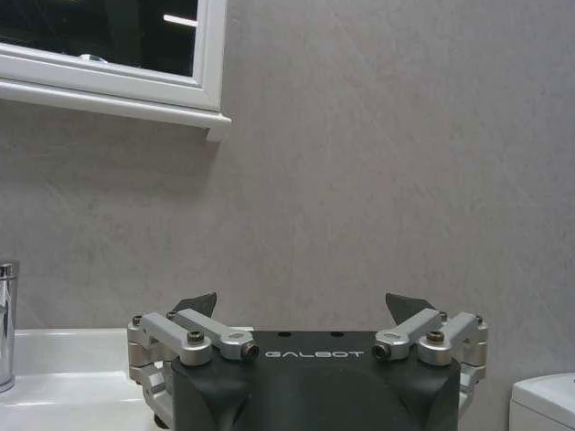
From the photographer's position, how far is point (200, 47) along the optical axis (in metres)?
0.60

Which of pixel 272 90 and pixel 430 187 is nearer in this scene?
pixel 272 90

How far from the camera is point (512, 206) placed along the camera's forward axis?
93.4 centimetres

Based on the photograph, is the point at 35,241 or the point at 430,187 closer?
the point at 35,241

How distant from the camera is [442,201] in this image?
2.849 ft

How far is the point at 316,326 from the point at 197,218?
338 millimetres

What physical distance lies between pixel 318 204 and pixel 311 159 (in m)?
0.10

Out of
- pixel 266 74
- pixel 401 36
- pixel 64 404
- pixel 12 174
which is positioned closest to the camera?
pixel 64 404

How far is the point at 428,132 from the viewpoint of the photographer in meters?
0.86

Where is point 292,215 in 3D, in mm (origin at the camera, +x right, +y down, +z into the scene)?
(11, -1, 753)

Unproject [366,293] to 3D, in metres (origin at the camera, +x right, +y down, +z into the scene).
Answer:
(0.175, 0.175, 0.797)

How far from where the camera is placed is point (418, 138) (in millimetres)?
856

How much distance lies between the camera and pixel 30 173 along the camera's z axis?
0.61m

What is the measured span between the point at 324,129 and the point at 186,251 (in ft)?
1.28

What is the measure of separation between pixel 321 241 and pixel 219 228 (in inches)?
8.59

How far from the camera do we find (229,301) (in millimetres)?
706

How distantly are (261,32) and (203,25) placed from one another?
0.18m

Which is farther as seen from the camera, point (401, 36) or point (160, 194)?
point (401, 36)

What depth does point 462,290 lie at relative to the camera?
87.2cm

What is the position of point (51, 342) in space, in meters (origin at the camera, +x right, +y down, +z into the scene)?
(-0.393, 0.213, 0.584)

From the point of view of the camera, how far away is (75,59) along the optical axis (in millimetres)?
540

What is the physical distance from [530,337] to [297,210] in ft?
2.36

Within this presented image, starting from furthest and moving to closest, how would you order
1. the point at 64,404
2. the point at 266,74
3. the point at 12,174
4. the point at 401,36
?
the point at 401,36, the point at 266,74, the point at 12,174, the point at 64,404
